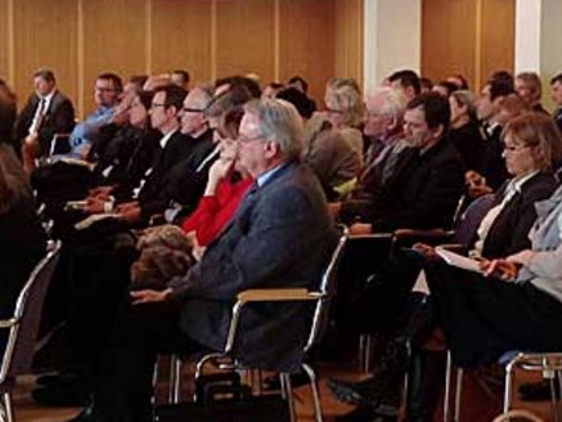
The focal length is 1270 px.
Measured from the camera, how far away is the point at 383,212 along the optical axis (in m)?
5.73

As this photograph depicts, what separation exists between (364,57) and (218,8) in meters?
2.47

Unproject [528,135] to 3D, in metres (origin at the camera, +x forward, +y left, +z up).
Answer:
(4.78, -0.94, 0.29)

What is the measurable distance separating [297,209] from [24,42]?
1223 cm

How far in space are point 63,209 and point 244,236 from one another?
6.90ft

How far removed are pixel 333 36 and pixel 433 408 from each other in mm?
12223

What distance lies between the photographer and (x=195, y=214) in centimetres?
568

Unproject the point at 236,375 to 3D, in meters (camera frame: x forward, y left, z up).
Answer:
(4.35, 0.15, -0.55)

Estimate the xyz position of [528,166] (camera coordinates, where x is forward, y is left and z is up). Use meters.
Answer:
(4.77, -0.94, 0.17)

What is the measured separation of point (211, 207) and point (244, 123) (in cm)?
126

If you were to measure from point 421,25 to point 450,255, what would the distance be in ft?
38.5

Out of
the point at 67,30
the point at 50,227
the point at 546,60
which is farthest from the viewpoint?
the point at 67,30

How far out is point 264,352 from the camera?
13.8ft

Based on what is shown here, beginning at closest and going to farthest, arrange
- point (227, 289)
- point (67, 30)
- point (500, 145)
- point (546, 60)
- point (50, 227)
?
point (227, 289), point (50, 227), point (500, 145), point (546, 60), point (67, 30)

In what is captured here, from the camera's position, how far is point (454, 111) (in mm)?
7488

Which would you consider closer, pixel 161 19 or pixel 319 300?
pixel 319 300

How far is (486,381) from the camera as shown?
4.95m

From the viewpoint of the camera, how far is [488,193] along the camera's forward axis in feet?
20.1

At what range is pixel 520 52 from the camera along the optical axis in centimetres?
1051

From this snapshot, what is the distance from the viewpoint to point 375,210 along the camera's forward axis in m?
5.75

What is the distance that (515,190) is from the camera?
4789mm

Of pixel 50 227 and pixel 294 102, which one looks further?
pixel 294 102

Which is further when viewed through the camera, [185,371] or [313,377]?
[185,371]
